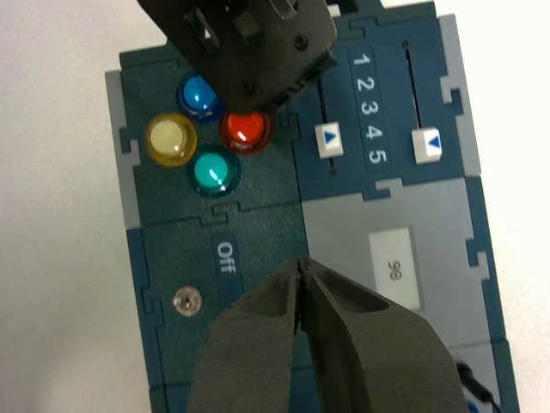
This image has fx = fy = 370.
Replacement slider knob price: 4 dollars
Planning a pinch grasp on the coloured buttons @ [210, 147]: how wide is it? [centimeters] Return JSON.
=> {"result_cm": 3.0}
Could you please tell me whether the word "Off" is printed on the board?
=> Yes, it is.
How far away from the viewer does the coloured buttons @ [210, 147] sit? [centimeters] Return JSON.
=> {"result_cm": 22.1}
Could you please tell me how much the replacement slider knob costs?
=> The replacement slider knob costs 4 dollars.
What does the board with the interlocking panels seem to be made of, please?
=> It seems to be made of plastic or a similar rigid material.
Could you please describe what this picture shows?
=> The picture shows a board of interlocking panels with coloured buttons, two sliders and a small display on a pale surface, with dark gripper parts in the foreground.
